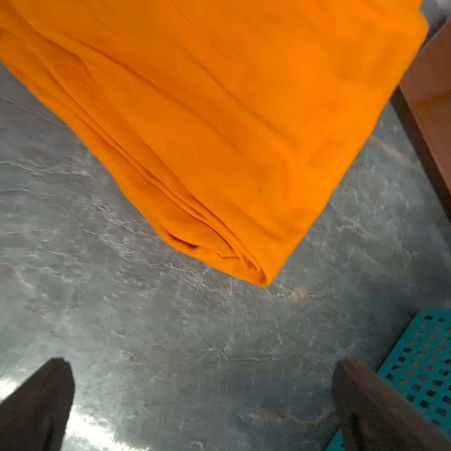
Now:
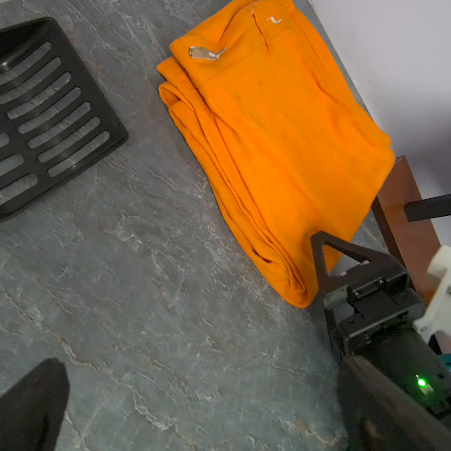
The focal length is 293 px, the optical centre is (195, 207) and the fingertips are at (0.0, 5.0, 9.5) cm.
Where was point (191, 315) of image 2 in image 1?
[93, 332]
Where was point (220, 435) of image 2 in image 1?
[154, 449]
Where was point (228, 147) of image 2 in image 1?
[100, 92]
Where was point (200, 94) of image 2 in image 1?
[16, 13]
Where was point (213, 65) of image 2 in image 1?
out of view
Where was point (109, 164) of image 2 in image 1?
out of view
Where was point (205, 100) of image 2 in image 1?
[27, 22]
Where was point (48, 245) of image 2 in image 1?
out of view
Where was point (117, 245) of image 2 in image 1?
out of view
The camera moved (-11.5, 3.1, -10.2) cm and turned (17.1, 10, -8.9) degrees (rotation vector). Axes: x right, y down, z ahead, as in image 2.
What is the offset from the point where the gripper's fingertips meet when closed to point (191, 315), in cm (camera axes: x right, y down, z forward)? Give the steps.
Same point in image 1: (93, 332)
Lens distortion: small
Without the rotation = (93, 332) rotated by (-17.1, -10, 8.9) degrees = (-31, 446)
Shift in x = -31 - 191 = -222 px
Pixels from centre = -31 - 195 = -226 px
Depth = (focal length * move right - pixels from centre * move ahead) / shift = (293 * (-11.5) - (-226) * (-10.2)) / (-222) = (-3369.5 - 2305.2) / (-222) = -5674.7 / (-222) = 25.6 cm
Right of the camera: about -0.3 cm
Down from the camera: about 8.9 cm
From the fingertips = (right, down, depth) - fingertips = (-0.3, 8.9, 25.6) - (0.0, 5.0, 9.5) = (-0.3, 3.9, 16.1) cm
Between the fingers? no
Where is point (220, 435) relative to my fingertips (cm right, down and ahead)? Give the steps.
Same point in image 1: (154, 449)
Lens distortion: small
Without the rotation = (154, 449) rotated by (-17.1, -10, 8.9) degrees = (5, 660)
Shift in y = 660 - 435 = 225 px
Pixels from centre = 660 - 207 = 453 px
Depth = (focal length * move down - pixels from centre * move ahead) / shift = (293 * 3.1 - 453 * (-10.2)) / 225 = (908.3 - (-4620.6)) / 225 = 5528.9 / 225 = 24.6 cm
Right of the camera: about 2.1 cm
Down from the camera: about 18.0 cm
From the fingertips = (right, down, depth) - fingertips = (2.1, 18.0, 24.6) - (0.0, 5.0, 9.5) = (2.1, 13.0, 15.1) cm
Between the fingers? no
